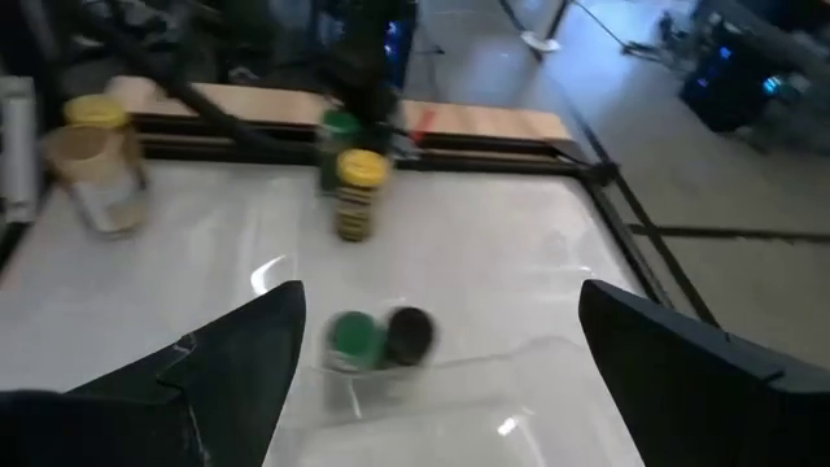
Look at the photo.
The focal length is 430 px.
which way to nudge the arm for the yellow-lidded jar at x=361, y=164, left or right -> left
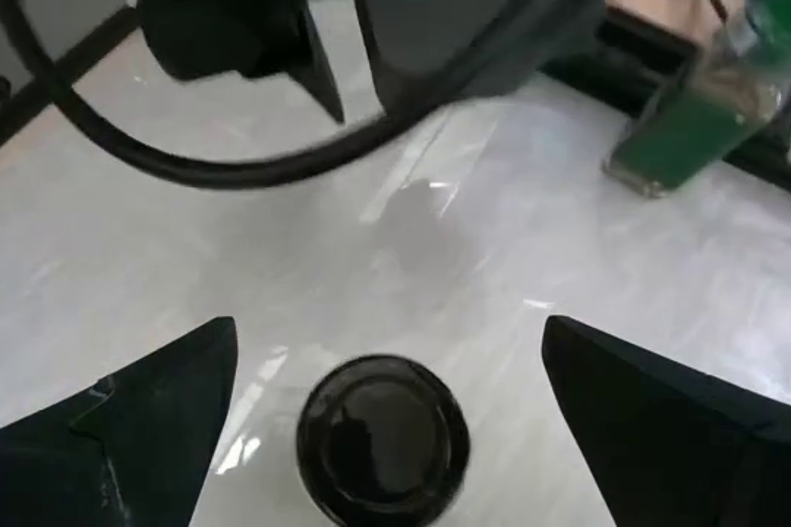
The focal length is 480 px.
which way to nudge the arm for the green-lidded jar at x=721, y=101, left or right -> right
